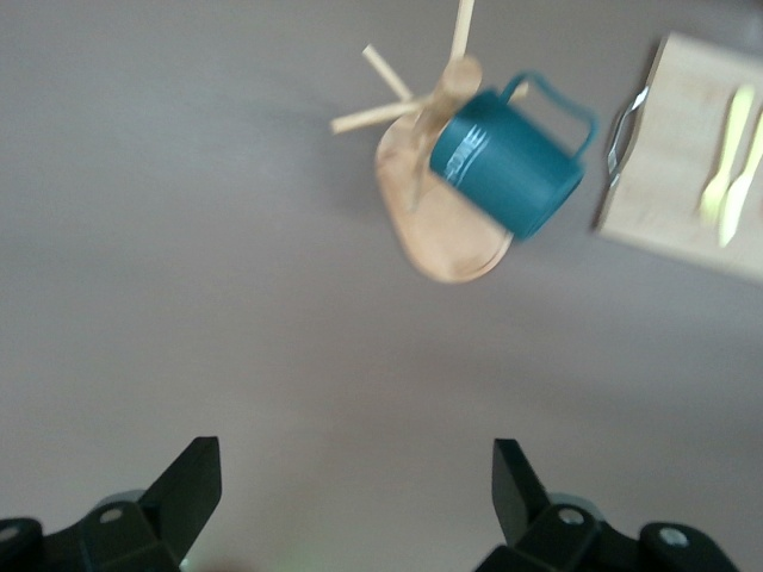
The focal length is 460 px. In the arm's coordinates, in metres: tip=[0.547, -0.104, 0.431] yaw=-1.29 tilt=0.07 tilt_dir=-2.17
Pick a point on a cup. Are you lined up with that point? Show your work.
Cup: at (491, 154)
Where the gripper would land: (363, 292)
Offset right in the image ≈ 0.098 m
Offset up in the image ≈ 0.134 m
Image right, in the arm's axes = (cos(yaw), sin(yaw)) = (cos(-1.29), sin(-1.29)) = (0.277, -0.961)
Image up, in the arm's axes = (-sin(yaw), cos(yaw)) = (0.961, 0.277)
Move = offset right × image right + offset up × image up = 0.098 × (0.277, -0.961) + 0.134 × (0.961, 0.277) = (0.156, -0.057) m
New position = tip + move = (0.547, -0.104) + (0.156, -0.057) = (0.703, -0.161) m
Distance to move = √(0.156² + (-0.057)²) = 0.166 m
Lined up (within 0.02 m)? 0.166 ≥ 0.02, so no
